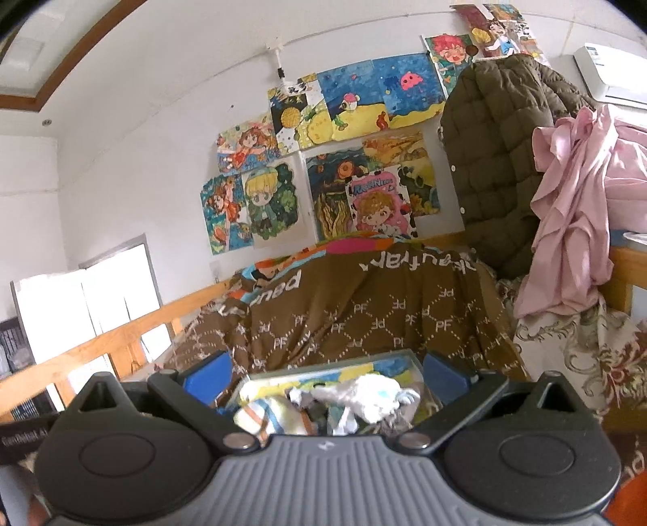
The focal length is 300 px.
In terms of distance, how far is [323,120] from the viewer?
1.17 m

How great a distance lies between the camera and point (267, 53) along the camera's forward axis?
115.6 centimetres

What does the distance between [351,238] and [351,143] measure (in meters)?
0.48

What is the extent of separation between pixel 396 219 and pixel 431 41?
0.88 metres

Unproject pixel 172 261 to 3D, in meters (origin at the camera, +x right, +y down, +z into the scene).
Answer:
(-0.866, -0.109, 1.518)

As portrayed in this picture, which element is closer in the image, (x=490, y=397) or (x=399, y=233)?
(x=490, y=397)

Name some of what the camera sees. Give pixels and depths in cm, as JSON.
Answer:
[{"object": "sock", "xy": [259, 417], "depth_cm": 42.0}, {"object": "white cloth", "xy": [364, 395], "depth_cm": 36.8}]

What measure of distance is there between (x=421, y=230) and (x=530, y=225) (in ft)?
1.93

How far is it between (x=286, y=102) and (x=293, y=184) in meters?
0.40

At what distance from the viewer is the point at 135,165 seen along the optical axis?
4.836 ft

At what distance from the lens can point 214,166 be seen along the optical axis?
4.395 feet

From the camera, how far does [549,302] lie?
428 millimetres

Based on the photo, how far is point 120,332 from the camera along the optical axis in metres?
0.64

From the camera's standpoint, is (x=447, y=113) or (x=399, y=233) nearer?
(x=447, y=113)

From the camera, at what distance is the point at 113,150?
1508 millimetres

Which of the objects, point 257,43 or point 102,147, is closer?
point 257,43

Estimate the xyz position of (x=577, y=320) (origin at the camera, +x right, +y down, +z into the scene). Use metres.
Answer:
(0.402, 0.062, 0.354)

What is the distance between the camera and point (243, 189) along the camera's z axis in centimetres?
132.7
